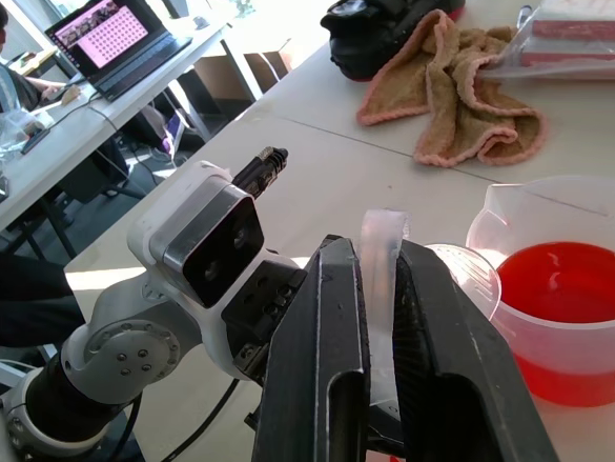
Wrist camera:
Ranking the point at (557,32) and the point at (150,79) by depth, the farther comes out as the point at (150,79).
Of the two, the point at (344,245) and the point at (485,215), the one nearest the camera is the point at (344,245).
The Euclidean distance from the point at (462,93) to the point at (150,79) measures 42 inches.
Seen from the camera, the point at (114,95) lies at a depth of 50 inches.
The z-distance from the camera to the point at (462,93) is 18 inches.
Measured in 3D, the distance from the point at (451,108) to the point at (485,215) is 10 inches.
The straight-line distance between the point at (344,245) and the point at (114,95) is 55 inches.
